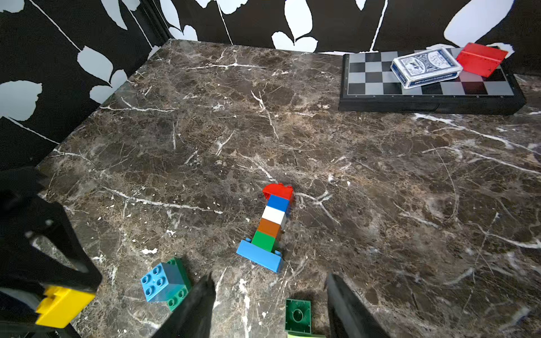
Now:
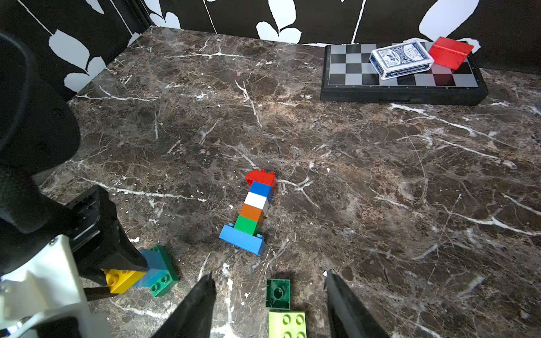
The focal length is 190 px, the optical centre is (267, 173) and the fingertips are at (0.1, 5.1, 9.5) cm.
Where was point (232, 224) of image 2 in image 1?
[249, 239]
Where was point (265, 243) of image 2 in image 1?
[283, 260]
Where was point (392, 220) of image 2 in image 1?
[420, 240]
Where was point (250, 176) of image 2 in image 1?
[267, 190]
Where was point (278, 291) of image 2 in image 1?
[298, 313]
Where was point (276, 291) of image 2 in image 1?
[295, 313]
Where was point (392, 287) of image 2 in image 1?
[422, 314]
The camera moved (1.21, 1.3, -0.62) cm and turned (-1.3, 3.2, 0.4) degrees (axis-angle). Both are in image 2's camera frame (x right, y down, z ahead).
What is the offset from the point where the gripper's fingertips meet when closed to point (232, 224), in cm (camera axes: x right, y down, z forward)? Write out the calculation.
Same point in image 1: (249, 239)
Lens distortion: small, but non-square pixels can throw off triangulation
Depth by eye ≈ 29.1 cm
Right of the camera ≈ -5.5 cm
Down from the camera ≈ 7.3 cm
Offset = (right, down, depth) - fingertips = (-5.5, 7.3, 29.1) - (0.1, 5.1, 9.5) = (-5.6, 2.2, 19.6) cm
Between the fingers? no
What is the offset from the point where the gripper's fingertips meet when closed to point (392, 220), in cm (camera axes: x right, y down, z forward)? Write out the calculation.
Same point in image 1: (420, 240)
Lens distortion: small, but non-square pixels can throw off triangulation
Depth by eye ≈ 28.7 cm
Right of the camera ≈ 18.9 cm
Down from the camera ≈ 6.7 cm
Offset = (right, down, depth) - fingertips = (18.9, 6.7, 28.7) - (0.1, 5.1, 9.5) = (18.8, 1.6, 19.2) cm
Between the fingers? no
